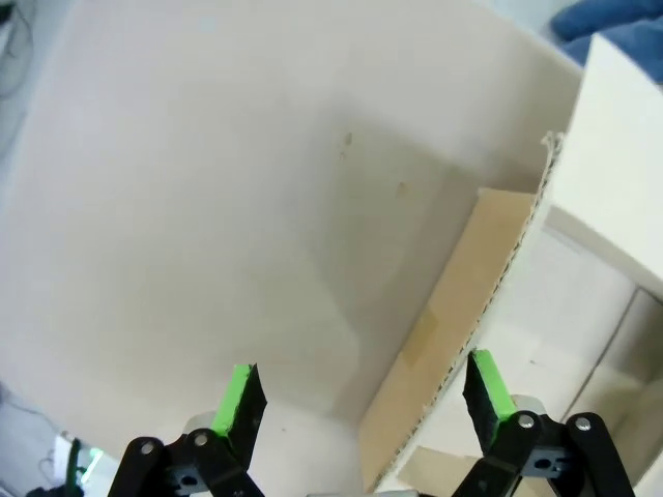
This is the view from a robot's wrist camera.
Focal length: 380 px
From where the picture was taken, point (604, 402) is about 31.2 centimetres away.
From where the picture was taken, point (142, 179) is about 27.1 centimetres away.
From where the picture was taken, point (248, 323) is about 30.5 centimetres away.
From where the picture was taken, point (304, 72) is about 25.9 centimetres away.
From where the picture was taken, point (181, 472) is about 9.2 centimetres away.
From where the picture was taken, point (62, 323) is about 27.8 centimetres away.
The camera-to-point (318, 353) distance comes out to 31.3 centimetres.
